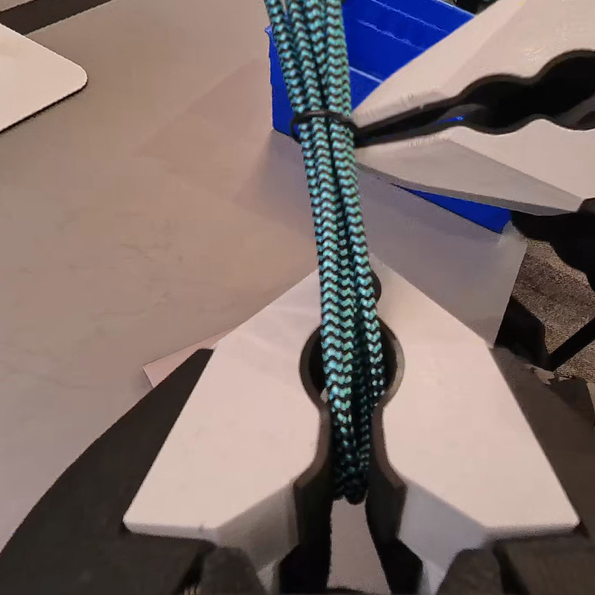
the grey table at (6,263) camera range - 37.9 cm
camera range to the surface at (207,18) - 62.4 cm
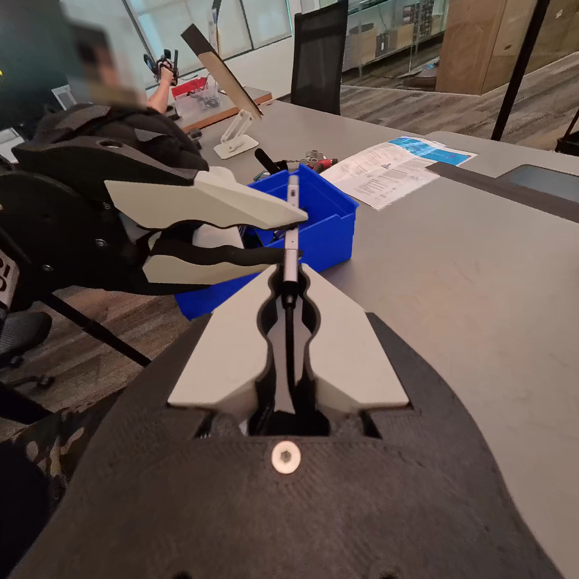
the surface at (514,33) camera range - 222.8 cm
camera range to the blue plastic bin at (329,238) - 36.3 cm
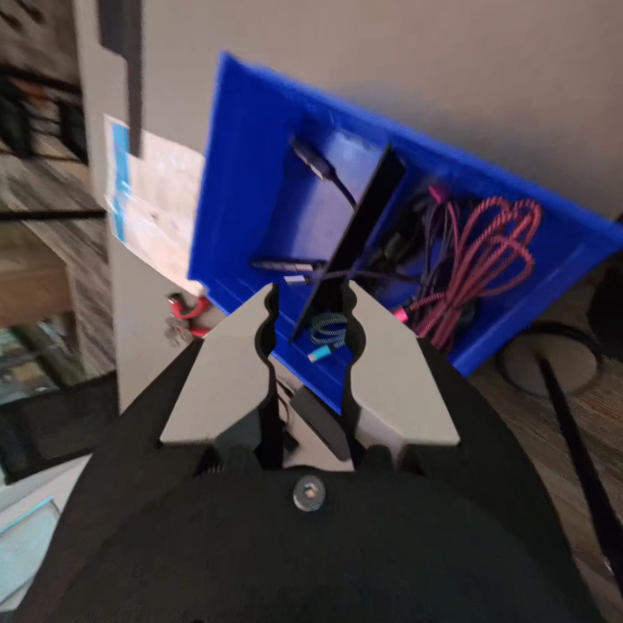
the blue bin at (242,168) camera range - 26.4 cm
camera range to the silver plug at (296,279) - 25.5 cm
